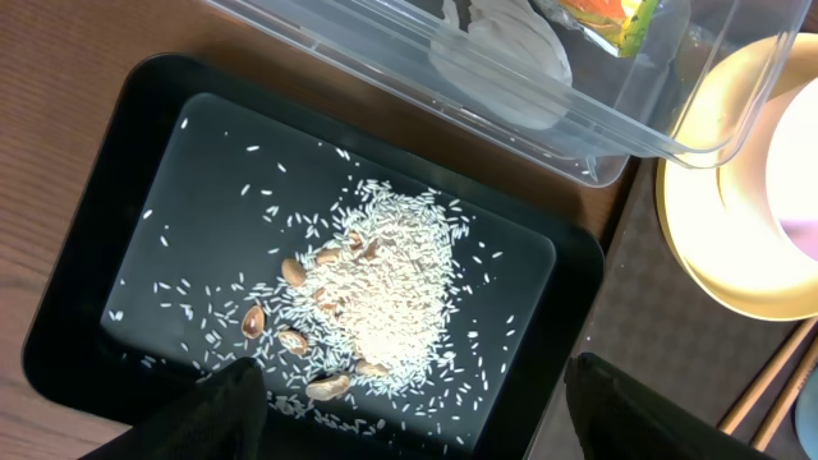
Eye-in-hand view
[request] How far across, left or right, is the yellow plate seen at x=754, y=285 from the jaws?
[reply] Right: 243 millimeters
[request] Is the black tray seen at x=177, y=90 less than 290 millimeters from where the fingers end? Write 1 for yes and 0 for no.
[reply] 1
[request] From the tips of the fingers, how far forward along the approach axis is the yellow plate?
[reply] 174 millimeters
